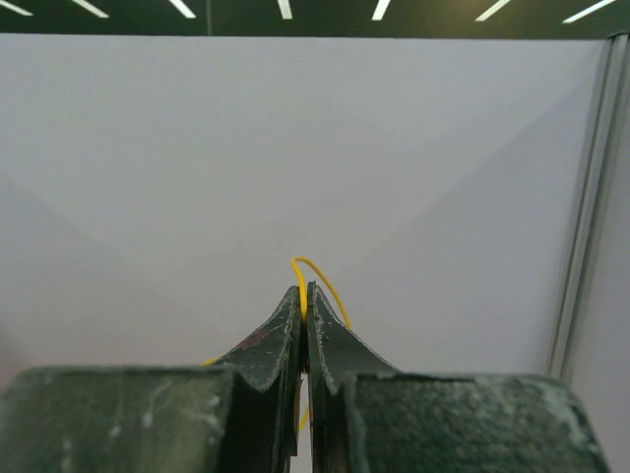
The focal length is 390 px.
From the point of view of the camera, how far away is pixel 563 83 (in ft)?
2.00

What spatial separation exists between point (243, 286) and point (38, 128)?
0.44 m

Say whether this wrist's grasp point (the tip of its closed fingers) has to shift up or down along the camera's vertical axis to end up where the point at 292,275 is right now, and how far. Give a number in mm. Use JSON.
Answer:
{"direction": "down", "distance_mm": 44}

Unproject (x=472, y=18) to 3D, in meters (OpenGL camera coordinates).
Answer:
(0.870, 1.217, -2.098)

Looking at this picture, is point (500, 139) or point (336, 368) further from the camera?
point (500, 139)

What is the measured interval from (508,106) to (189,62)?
1.709 ft

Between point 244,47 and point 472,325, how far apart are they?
24.43 inches

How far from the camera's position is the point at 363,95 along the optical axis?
2.036 feet

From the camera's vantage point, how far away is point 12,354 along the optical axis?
2.448 feet

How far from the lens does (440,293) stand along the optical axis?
0.69 meters

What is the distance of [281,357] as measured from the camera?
0.08 metres

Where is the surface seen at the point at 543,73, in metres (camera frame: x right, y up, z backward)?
(0.364, 0.264, -0.606)

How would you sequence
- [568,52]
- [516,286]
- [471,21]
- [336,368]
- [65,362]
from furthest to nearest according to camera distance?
[471,21] > [65,362] > [516,286] > [568,52] > [336,368]

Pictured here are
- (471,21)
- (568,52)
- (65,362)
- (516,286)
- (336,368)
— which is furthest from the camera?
(471,21)

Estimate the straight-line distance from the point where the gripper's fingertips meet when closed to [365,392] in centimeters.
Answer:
11.7

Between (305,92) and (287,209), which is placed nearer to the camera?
(305,92)

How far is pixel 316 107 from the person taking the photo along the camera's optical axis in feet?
2.06

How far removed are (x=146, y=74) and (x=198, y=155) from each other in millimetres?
152

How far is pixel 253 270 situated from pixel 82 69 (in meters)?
0.44

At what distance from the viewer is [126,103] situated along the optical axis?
635 mm

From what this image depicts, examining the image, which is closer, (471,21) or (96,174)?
(96,174)

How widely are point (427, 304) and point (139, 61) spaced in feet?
2.10

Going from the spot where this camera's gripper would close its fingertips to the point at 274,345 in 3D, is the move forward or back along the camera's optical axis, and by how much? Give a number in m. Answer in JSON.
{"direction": "back", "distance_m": 0.061}

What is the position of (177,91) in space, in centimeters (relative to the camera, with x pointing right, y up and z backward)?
(-22.5, 24.4, -62.9)

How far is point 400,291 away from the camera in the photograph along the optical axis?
2.280 ft

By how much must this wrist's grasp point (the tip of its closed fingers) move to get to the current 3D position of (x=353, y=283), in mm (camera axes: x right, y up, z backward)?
(74, -58, -545)

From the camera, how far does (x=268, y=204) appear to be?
0.67m
